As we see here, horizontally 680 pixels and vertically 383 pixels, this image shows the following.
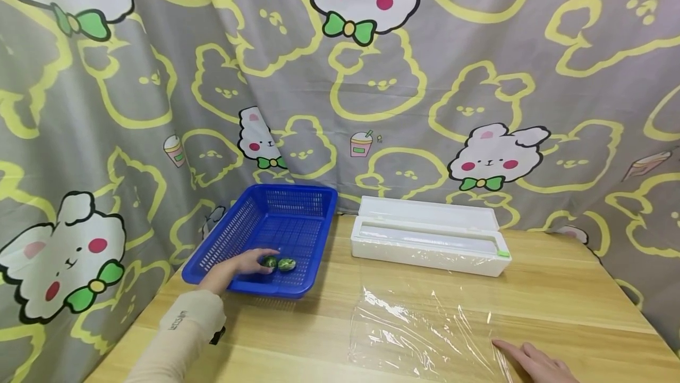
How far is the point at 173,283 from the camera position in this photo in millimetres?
580

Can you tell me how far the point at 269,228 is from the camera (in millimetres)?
719

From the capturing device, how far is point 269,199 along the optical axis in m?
0.745

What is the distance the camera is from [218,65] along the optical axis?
1.772 feet

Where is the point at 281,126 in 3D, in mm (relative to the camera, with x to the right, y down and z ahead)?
(-139, -172, 585)

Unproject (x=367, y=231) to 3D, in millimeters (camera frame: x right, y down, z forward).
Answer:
(66, 105, 602)

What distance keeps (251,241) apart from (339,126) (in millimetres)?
410

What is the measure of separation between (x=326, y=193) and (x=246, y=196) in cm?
22.0

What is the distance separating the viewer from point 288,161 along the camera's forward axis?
2.154 feet

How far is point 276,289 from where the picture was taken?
1.458 feet

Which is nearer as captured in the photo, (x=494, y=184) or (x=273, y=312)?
(x=273, y=312)

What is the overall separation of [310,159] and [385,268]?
0.355 meters

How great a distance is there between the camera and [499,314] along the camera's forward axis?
1.596 ft

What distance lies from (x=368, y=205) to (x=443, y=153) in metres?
0.233

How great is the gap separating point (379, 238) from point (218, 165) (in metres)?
0.515

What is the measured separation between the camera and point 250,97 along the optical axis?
22.49 inches

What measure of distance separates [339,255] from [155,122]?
51.9cm

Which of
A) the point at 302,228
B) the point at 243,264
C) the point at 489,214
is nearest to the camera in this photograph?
the point at 243,264

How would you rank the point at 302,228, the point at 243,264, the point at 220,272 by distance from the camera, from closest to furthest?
the point at 220,272, the point at 243,264, the point at 302,228

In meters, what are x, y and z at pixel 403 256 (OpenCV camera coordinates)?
(0.146, 0.163, 0.567)

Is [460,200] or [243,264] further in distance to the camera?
[460,200]

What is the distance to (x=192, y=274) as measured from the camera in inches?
18.84

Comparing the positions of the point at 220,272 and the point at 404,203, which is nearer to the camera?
the point at 220,272
